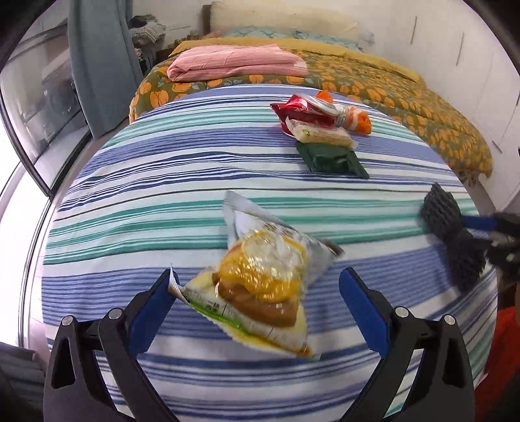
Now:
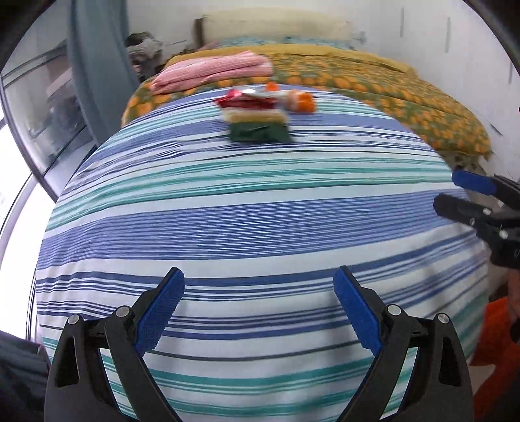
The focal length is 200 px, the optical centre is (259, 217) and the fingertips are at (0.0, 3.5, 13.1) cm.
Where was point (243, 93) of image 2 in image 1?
[312, 105]
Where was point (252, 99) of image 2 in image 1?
[322, 115]
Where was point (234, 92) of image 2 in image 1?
[298, 100]
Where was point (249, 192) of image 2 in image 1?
[353, 244]
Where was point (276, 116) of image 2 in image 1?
[345, 139]
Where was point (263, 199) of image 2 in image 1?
[365, 253]
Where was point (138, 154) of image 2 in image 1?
[173, 163]
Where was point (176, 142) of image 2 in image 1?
[226, 154]
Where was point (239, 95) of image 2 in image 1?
[306, 106]
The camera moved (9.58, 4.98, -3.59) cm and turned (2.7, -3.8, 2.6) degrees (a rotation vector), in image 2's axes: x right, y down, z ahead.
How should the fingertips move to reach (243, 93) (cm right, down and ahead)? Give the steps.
In image 1: (312, 105)
Lens distortion: too large to triangulate
Depth by eye ≈ 23.9 cm
Right of the camera ≈ -2.2 cm
Down from the camera ≈ -17.4 cm
Offset = (right, down, depth) − fingertips = (-2.2, -17.4, 23.9) − (0.0, 3.5, 13.1) = (-2.2, -20.9, 10.8) cm
Between the fingers? no
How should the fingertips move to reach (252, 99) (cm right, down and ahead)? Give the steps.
In image 1: (322, 115)
Lens distortion: too large to triangulate
Depth by eye ≈ 25.3 cm
Right of the camera ≈ -1.0 cm
Down from the camera ≈ -17.2 cm
Offset = (right, down, depth) − fingertips = (-1.0, -17.2, 25.3) − (0.0, 3.5, 13.1) = (-1.0, -20.7, 12.2) cm
Between the fingers? no
